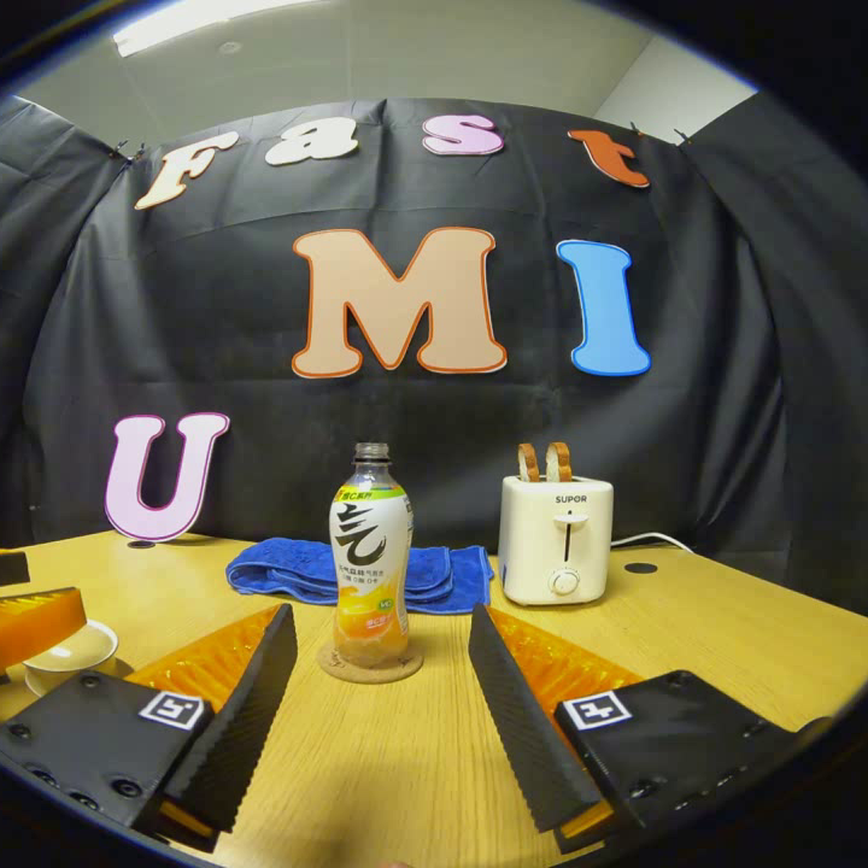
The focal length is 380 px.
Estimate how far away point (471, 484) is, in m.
0.66
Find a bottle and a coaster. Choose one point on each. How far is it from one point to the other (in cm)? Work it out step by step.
Bottle: pixel (370, 561), depth ≈ 27.0 cm
Coaster: pixel (370, 667), depth ≈ 28.2 cm
Difference across the image ≈ 12.2 cm
Depth difference = 28.2 − 27.0 = 1.2 cm
Distance = √(difference across the image² + depth difference²) = √(12.2² + 1.2²) = 12.3 cm
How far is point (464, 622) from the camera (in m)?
0.40
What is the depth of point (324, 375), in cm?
67.7
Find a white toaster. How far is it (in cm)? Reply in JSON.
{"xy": [557, 537], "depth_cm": 39.2}
